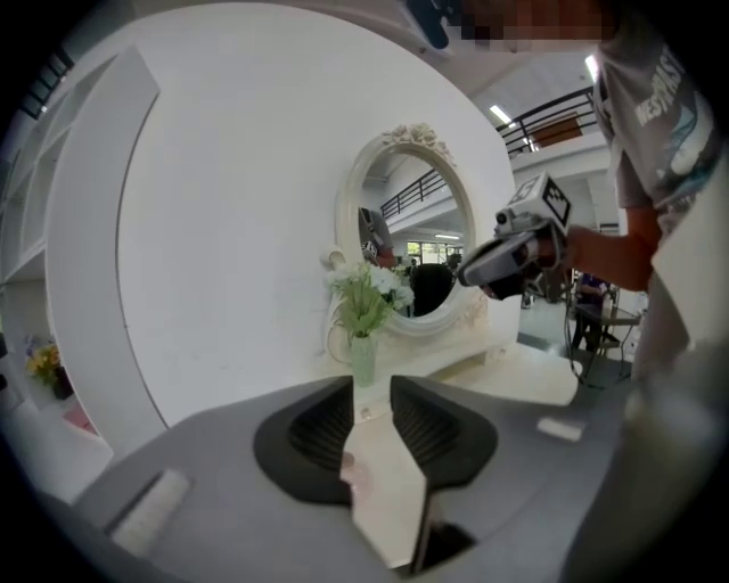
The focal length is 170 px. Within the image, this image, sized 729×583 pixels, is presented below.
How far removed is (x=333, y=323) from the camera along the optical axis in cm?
40.3

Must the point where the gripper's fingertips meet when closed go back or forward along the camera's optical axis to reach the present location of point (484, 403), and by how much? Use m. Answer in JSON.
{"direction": "back", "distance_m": 0.045}

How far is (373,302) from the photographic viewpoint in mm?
350

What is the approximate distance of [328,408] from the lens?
85mm

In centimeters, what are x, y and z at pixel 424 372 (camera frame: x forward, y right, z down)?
(44.0, 15.9, 22.2)

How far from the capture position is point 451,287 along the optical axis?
0.616 metres

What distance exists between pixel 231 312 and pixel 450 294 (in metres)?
0.695

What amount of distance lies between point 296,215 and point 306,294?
19.6 centimetres

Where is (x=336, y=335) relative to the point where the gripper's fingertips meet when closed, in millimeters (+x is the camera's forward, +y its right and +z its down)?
(303, -83, 50)

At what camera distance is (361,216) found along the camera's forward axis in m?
0.436

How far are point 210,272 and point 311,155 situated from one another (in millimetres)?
391

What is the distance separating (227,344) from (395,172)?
0.681 m

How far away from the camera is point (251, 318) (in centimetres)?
37.0

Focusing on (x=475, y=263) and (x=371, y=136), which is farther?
(x=371, y=136)

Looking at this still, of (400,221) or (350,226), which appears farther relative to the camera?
(400,221)

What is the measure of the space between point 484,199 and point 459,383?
79.1 centimetres

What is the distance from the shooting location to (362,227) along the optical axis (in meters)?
0.442

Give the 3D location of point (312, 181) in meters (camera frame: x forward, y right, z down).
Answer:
(0.380, -0.138, -0.284)

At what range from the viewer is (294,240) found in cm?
38.7

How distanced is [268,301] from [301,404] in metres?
0.374

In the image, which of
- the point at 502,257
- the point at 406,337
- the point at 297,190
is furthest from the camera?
the point at 406,337

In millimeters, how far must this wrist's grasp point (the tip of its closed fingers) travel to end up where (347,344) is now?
328

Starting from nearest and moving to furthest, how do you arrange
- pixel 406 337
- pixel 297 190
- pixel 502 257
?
pixel 502 257
pixel 297 190
pixel 406 337

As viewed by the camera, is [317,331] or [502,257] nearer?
[502,257]

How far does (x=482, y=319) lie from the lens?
0.636m

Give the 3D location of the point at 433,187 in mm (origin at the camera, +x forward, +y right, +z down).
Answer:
(528, 234, -375)

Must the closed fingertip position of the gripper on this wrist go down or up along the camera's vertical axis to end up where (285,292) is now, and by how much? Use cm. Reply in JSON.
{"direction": "up", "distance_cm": 5.7}
